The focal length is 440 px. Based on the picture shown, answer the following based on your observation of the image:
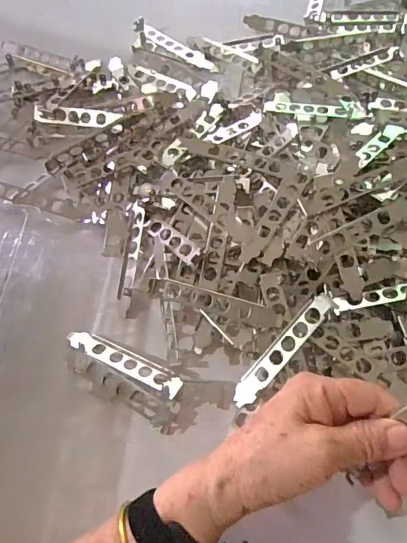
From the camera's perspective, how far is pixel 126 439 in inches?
14.93

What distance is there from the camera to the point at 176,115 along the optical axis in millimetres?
479

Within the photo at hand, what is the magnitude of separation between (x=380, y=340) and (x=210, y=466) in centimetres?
18.7

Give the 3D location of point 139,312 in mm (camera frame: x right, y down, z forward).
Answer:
(-61, 39, 424)

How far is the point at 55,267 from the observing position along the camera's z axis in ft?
1.46

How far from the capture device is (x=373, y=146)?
1.449 feet

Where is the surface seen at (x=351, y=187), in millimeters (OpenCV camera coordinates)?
(136, -77, 401)

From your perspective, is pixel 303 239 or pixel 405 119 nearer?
pixel 303 239

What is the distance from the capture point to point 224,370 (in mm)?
393

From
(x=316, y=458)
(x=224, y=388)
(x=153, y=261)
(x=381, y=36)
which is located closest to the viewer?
(x=316, y=458)

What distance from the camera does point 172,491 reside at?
28.9cm

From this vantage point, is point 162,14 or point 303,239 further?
point 162,14

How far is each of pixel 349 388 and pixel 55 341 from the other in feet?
0.87

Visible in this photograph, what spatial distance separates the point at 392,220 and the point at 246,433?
23.9cm

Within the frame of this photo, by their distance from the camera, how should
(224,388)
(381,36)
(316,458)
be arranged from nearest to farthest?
(316,458), (224,388), (381,36)

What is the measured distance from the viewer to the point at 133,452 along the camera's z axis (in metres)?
0.38

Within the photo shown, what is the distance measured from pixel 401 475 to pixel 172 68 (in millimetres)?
502

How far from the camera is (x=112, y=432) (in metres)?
0.38

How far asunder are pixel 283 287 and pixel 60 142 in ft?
1.04

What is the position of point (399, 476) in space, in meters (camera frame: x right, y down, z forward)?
(0.128, 0.134, 0.285)

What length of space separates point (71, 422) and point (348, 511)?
0.785 ft

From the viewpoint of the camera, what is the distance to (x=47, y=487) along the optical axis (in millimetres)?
370

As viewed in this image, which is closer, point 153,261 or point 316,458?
point 316,458
